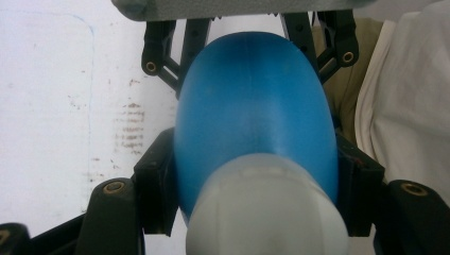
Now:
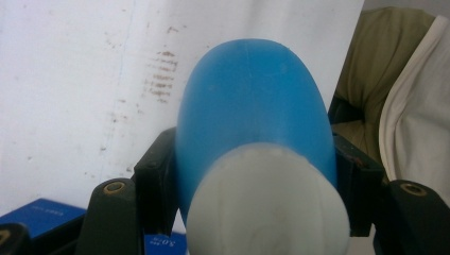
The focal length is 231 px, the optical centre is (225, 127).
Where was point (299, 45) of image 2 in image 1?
hidden
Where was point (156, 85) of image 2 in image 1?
[127, 138]
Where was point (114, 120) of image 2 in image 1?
[90, 180]
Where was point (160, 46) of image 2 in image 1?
[125, 99]
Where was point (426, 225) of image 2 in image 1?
on the gripper
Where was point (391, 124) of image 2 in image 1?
[365, 130]
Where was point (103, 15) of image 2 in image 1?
[63, 79]
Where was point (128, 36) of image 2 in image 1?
[92, 95]
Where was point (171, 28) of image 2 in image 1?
[132, 80]
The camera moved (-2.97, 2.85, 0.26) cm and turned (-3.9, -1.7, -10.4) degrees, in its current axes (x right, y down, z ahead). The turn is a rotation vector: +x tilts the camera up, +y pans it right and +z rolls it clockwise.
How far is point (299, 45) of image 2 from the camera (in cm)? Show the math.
Same point in image 1: hidden, so can't triangulate
Depth by eye ≈ 31.8 cm
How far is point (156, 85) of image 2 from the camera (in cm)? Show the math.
Same point in image 1: (127, 138)
Lens distortion: small
With the camera's turn undone = (127, 138) rotated by (3.9, 1.7, 10.4) degrees = (136, 105)
Parallax in x = 136 - 156 = -20 px
Pixels from centre = 136 - 225 = -89 px
Depth = (focal length * move right - pixels from centre * move ahead) / parallax = (231 * (-2.97) - (-89) * 0.26) / (-20) = (-686.07 - (-23.14)) / (-20) = -662.93 / (-20) = 33.1 cm
